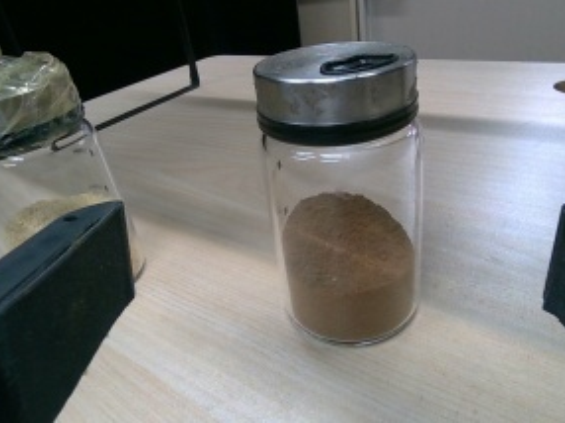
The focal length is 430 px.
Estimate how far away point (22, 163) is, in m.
0.174
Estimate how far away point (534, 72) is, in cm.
45.1
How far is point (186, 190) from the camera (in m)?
0.309
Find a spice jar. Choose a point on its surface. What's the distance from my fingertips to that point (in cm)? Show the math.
Where the fingertips would meet: at (329, 211), depth ≈ 11.2 cm
Spice jar: at (334, 89), depth ≈ 12.5 cm
Ahead = object depth - fingertip depth = 12.5 - 11.2 = 1.3 cm
Right of the fingertips ≈ 0.3 cm
Down from the fingertips ≈ -3.4 cm
Total distance = √(ahead² + right² + down²) = √(1.3² + 0.3² + (-3.4)²) = 3.7 cm
